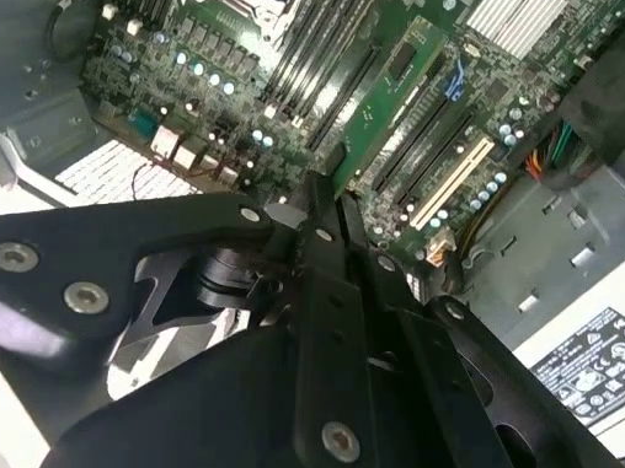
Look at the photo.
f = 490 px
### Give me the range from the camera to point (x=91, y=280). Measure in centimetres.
It's about 7.6 centimetres away.

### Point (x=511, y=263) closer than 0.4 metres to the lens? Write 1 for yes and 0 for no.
1

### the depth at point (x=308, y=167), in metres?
Depth: 0.389 metres.

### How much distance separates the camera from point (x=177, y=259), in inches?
3.9 inches, roughly.

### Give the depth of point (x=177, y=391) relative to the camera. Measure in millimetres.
Somewhere near 70 millimetres.

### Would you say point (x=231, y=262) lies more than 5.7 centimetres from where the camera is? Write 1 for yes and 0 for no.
1

